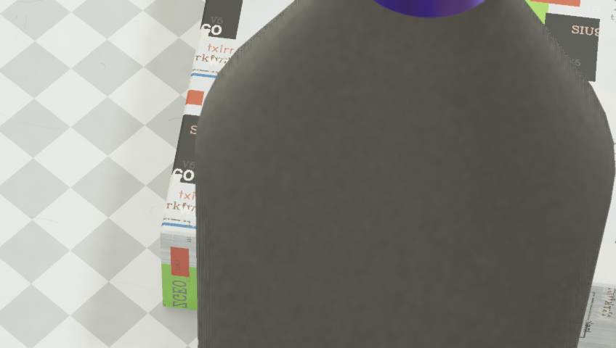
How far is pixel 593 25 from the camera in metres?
0.766

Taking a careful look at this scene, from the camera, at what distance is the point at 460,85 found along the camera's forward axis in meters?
0.454

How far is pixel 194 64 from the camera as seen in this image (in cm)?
75.3

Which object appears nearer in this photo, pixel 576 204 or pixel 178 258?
pixel 576 204

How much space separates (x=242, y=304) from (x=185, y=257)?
22.9 centimetres

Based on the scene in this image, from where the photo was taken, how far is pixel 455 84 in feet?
1.488

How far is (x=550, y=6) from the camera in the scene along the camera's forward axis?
770 millimetres

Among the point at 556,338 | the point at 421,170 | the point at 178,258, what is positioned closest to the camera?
the point at 421,170

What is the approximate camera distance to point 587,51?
2.493ft

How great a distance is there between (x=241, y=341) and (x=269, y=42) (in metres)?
0.068

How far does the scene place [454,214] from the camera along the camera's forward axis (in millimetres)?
466

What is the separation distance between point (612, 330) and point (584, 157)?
252mm

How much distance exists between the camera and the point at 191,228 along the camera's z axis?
2.352 feet

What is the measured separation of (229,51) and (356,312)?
0.949 ft

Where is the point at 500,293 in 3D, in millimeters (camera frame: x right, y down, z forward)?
(38, 24, 477)

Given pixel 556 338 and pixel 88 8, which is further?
pixel 88 8

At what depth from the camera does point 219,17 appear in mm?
764

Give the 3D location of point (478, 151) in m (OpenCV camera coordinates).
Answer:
(0.033, -0.004, 0.461)

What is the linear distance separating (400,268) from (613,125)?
0.285 metres

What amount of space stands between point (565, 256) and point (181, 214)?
25.2cm

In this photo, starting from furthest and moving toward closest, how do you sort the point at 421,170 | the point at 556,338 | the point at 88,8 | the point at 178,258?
the point at 88,8
the point at 178,258
the point at 556,338
the point at 421,170

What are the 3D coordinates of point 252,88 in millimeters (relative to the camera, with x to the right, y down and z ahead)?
(-11, -17, 482)
